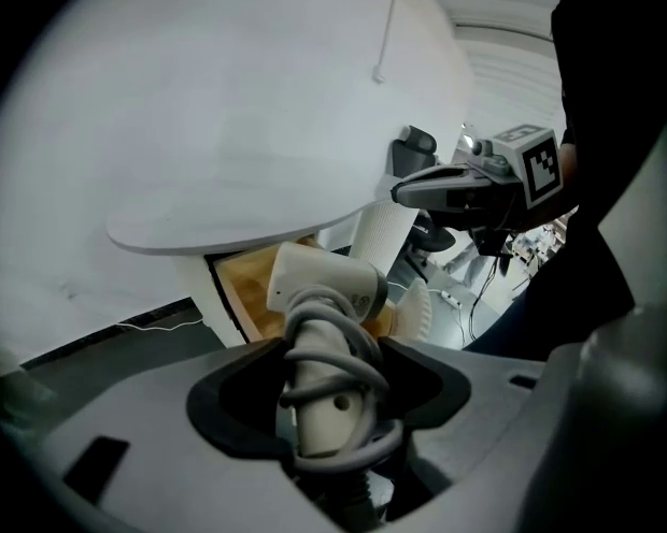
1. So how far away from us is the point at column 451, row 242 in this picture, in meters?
1.051 m
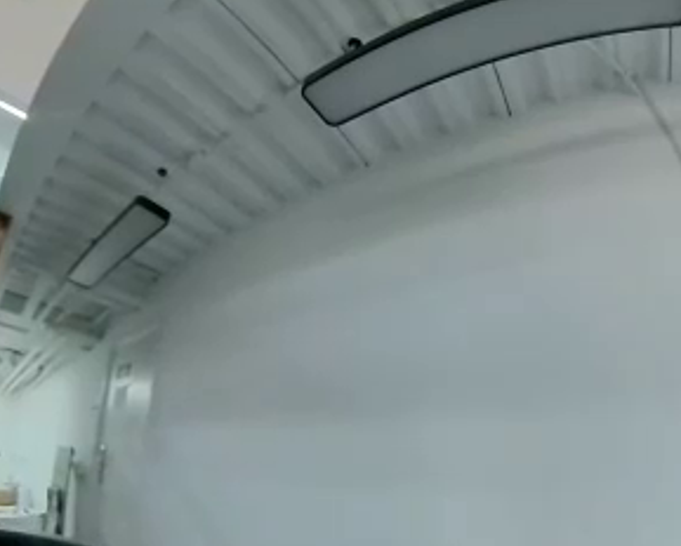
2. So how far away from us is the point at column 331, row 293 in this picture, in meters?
1.647 m
